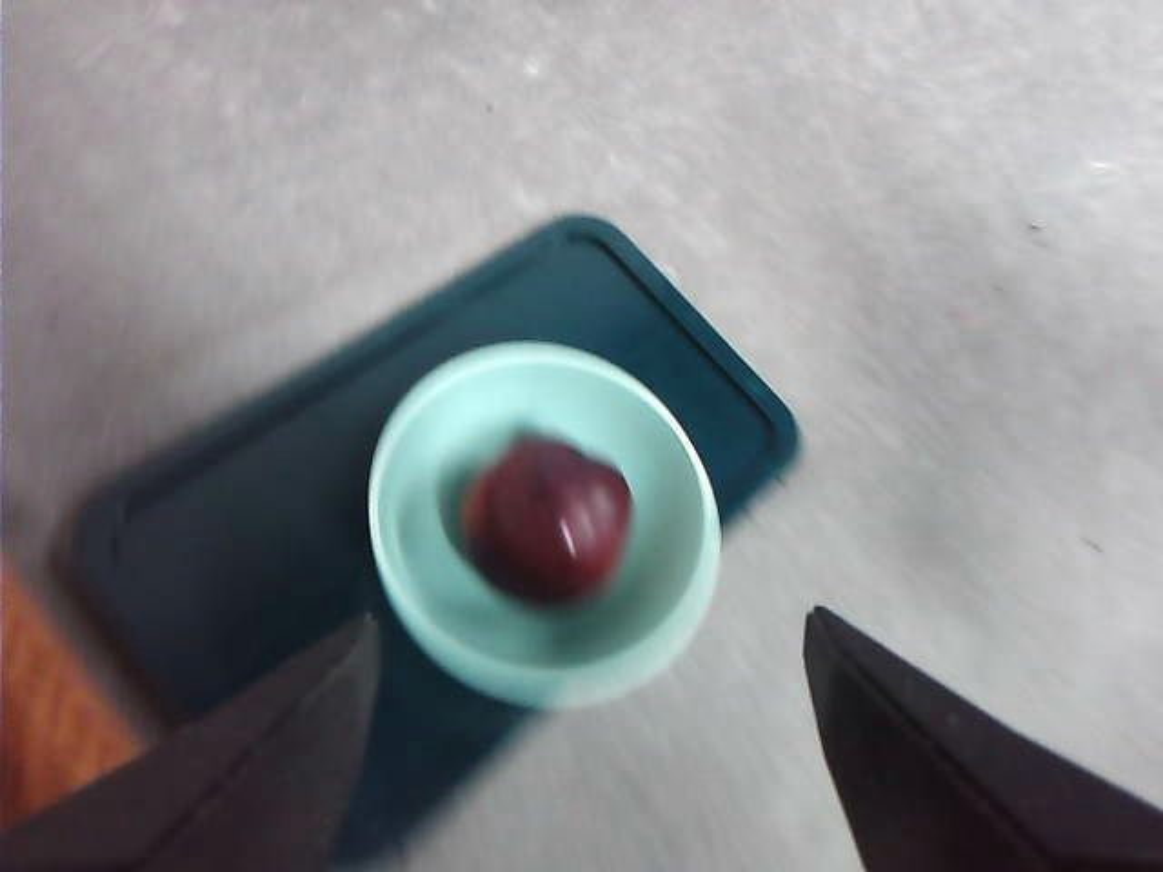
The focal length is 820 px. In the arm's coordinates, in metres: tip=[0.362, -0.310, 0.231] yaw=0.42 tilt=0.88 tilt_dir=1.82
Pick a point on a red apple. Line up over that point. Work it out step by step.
Red apple: at (547, 513)
Where the gripper would land: (484, 790)
Gap right in the image ≈ 0.011 m
Gap up in the image ≈ 0.081 m
Image right, in the arm's axes = (cos(yaw), sin(yaw)) = (cos(0.42), sin(0.42)) = (0.913, 0.408)
Image up, in the arm's axes = (-sin(yaw), cos(yaw)) = (-0.408, 0.913)
Move = gap right · image right + gap up · image up = 0.011 · (0.913, 0.408) + 0.081 · (-0.408, 0.913) = (-0.023, 0.078) m
Target = tip + move = (0.362, -0.310) + (-0.023, 0.078) = (0.339, -0.232) m
Distance to move = √((-0.023)² + 0.078²) = 0.081 m
Lined up already (within 0.02 m)? 0.081 ≥ 0.02, so no
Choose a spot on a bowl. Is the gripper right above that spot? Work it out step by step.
Bowl: at (527, 654)
Where the gripper would land: (484, 790)
Gap right in the image ≈ 0.011 m
Gap up in the image ≈ 0.043 m
Image right, in the arm's axes = (cos(yaw), sin(yaw)) = (cos(0.42), sin(0.42)) = (0.913, 0.408)
Image up, in the arm's axes = (-sin(yaw), cos(yaw)) = (-0.408, 0.913)
Move = gap right · image right + gap up · image up = 0.011 · (0.913, 0.408) + 0.043 · (-0.408, 0.913) = (-0.008, 0.044) m
Target = tip + move = (0.362, -0.310) + (-0.008, 0.044) = (0.354, -0.266) m
Distance to move = √((-0.008)² + 0.044²) = 0.045 m
Lined up (within 0.02 m)? 0.045 ≥ 0.02, so no
